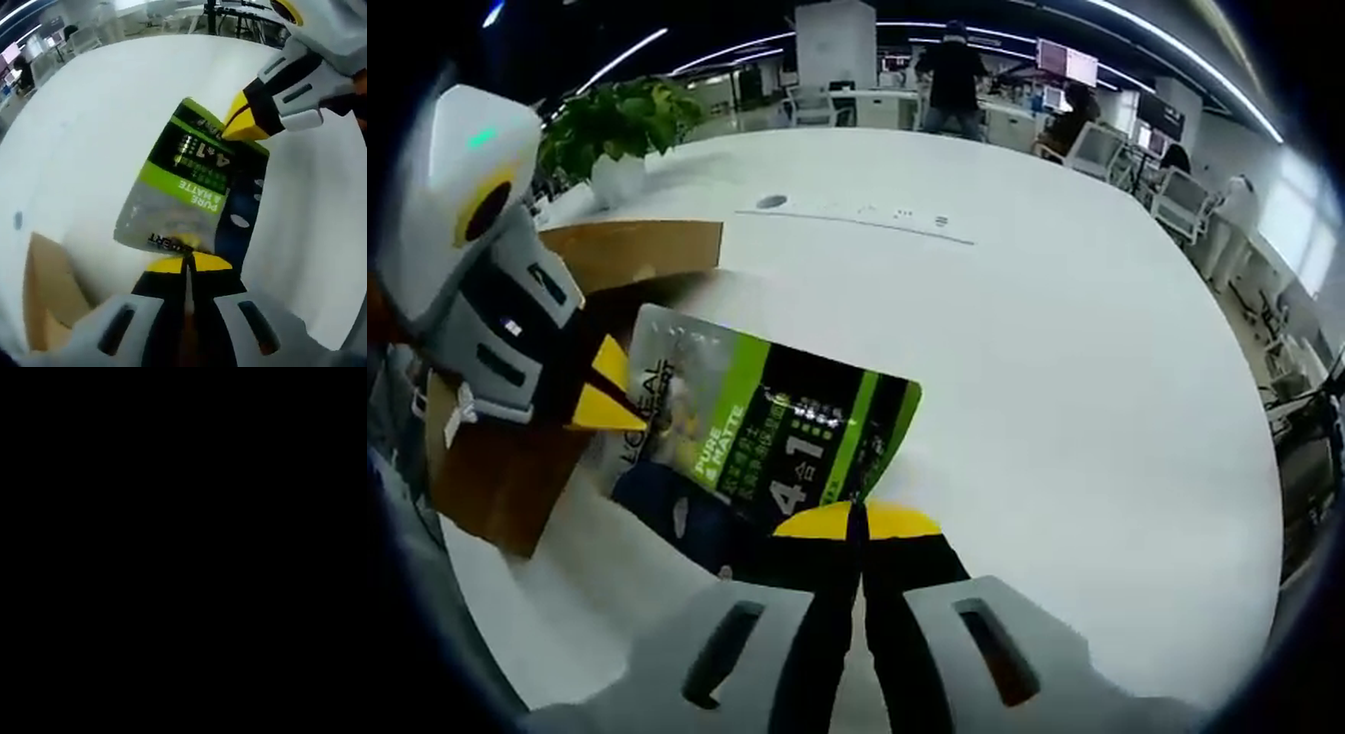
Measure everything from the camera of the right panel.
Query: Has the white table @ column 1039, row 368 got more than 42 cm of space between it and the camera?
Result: Nope.
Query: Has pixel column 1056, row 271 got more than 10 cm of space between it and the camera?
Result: Yep.
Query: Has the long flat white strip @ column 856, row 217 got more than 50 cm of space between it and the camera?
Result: Nope.
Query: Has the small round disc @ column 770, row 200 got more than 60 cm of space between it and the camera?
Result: Nope.
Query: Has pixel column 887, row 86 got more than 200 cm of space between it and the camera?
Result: Yep.
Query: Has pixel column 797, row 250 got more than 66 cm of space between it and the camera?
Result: Nope.
